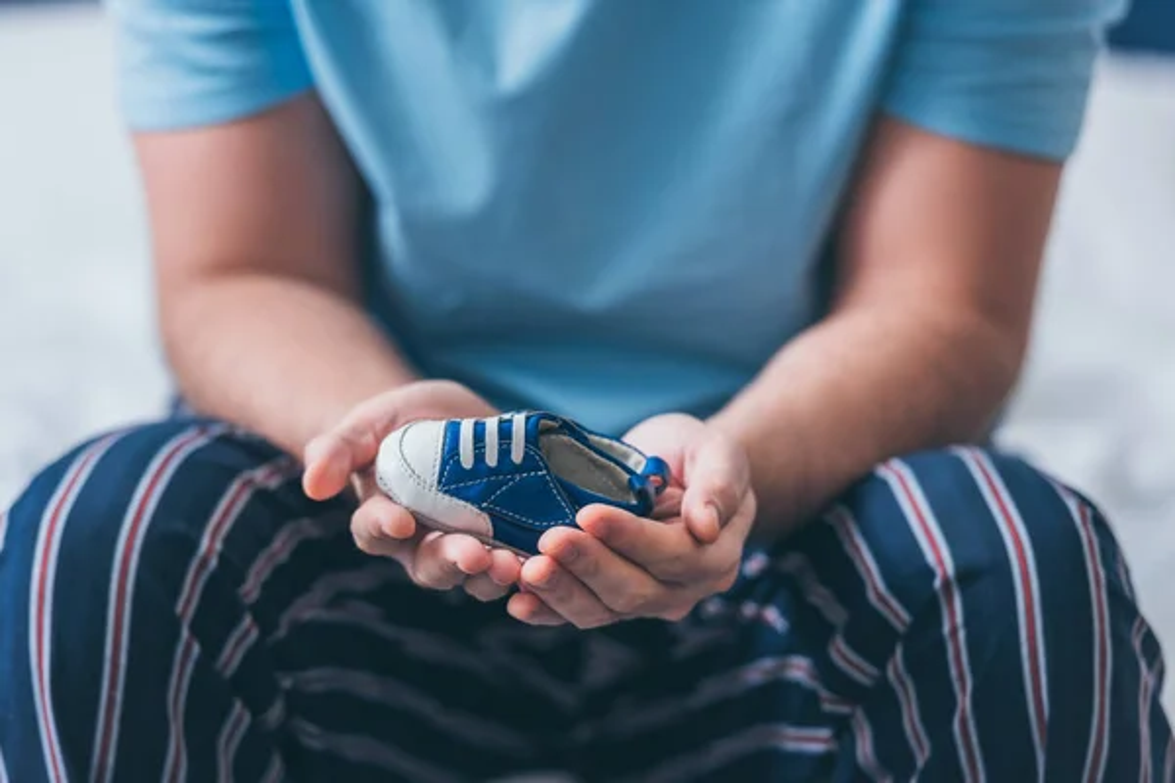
What's the distance to the blue and white sneaker at pixel (514,476) from the camera position? Answer: 92.2 cm
Quick check: how far is the blue and white sneaker at pixel (514,476) from the point at (163,594)? Answer: 14.4 cm
Can you tell how far the point at (163,594) is from the camera? Answer: 94.0 cm
camera to the point at (273,75) distance pls Answer: 113.6 cm
If I'm looking through this camera, how far away is the point at (539,20)? Answer: 110.1 cm
The point at (132,519) — depth? Answer: 94.3 cm
